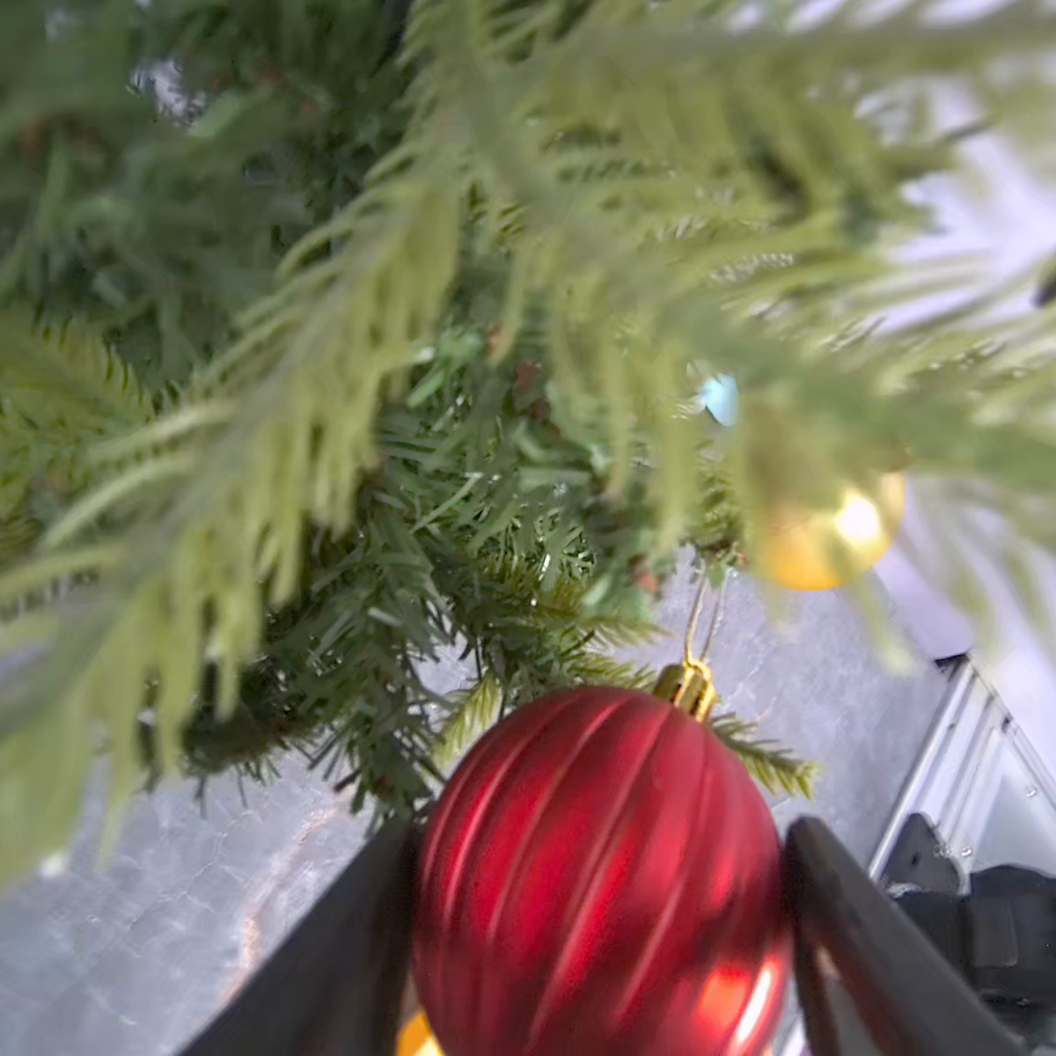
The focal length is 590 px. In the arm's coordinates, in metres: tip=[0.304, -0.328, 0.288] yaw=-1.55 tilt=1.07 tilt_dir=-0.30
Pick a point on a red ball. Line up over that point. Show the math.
Red ball: at (593, 868)
Spot straight below the gripper: (588, 856)
Gap right in the image ≈ -0.012 m
Gap up in the image ≈ -0.002 m
Image right, in the arm's axes = (cos(yaw), sin(yaw)) = (cos(-1.55), sin(-1.55)) = (0.021, -1.000)
Image up, in the arm's axes = (-sin(yaw), cos(yaw)) = (1.000, 0.021)
Move = gap right · image right + gap up · image up = -0.012 · (0.021, -1.000) + (-0.002) · (1.000, 0.021) = (-0.002, 0.012) m
New position = tip + move = (0.304, -0.328) + (-0.002, 0.012) = (0.302, -0.316) m
Distance to move = √((-0.002)² + 0.012²) = 0.012 m
Lined up to begin with (within 0.02 m)? 0.012 < 0.02, so yes
